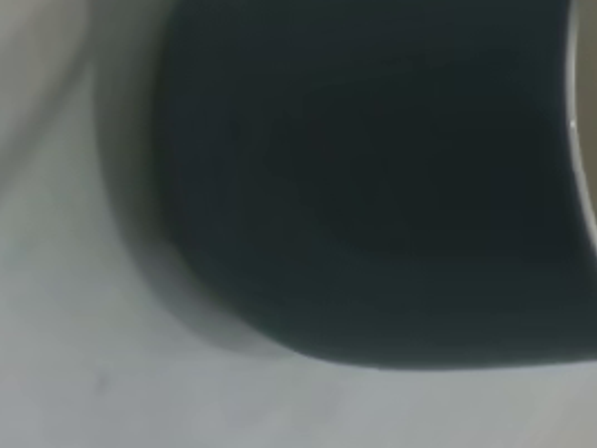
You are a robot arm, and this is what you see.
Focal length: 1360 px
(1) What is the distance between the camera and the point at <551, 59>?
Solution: 192 millimeters.
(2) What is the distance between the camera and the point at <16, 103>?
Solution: 230 millimeters.
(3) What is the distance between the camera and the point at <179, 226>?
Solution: 246 millimeters.
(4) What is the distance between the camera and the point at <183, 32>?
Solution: 244 millimeters.
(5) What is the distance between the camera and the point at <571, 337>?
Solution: 214 millimeters.
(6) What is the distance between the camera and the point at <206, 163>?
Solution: 234 millimeters.
